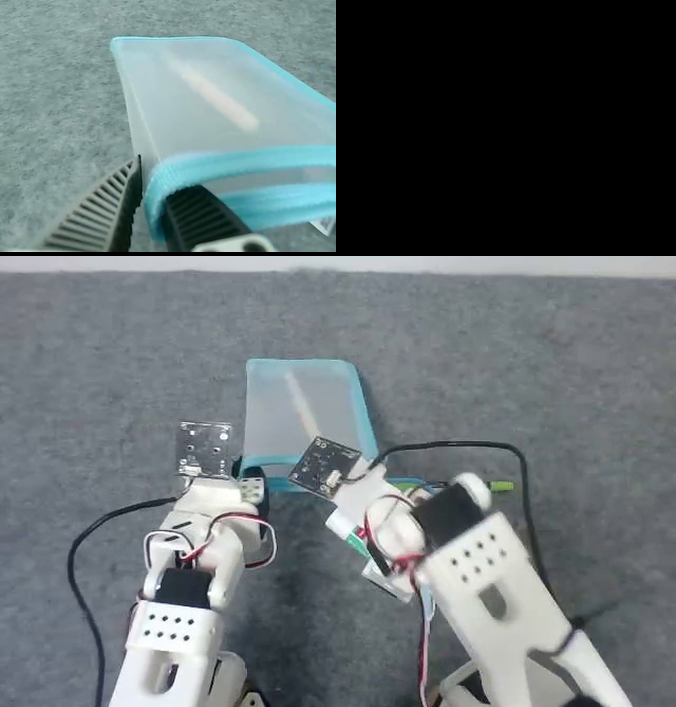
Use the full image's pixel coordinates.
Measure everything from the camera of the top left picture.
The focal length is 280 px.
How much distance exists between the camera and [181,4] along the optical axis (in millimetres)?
323

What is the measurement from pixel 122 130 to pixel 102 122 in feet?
0.06

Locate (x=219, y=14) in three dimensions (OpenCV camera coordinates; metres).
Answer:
(0.058, -0.126, 0.316)

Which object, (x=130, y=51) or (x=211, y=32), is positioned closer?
(x=130, y=51)

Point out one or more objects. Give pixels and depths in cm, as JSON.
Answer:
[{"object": "pouch", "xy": [225, 110], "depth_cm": 20.0}]

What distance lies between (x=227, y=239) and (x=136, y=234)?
0.11 meters

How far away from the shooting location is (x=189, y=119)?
0.19m

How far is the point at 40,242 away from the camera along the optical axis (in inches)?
3.19

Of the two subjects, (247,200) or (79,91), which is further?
(79,91)

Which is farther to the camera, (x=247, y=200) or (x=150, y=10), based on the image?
(x=150, y=10)

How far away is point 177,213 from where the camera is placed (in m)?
0.10

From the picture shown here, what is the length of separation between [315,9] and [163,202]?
1.087 feet

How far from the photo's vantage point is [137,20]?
11.94 inches

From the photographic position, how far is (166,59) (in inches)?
9.45

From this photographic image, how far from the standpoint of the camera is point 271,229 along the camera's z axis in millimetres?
188

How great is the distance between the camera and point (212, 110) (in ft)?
0.65

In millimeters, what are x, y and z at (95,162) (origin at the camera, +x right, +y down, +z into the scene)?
(-54, 27, 210)

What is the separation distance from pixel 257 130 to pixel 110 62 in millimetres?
151
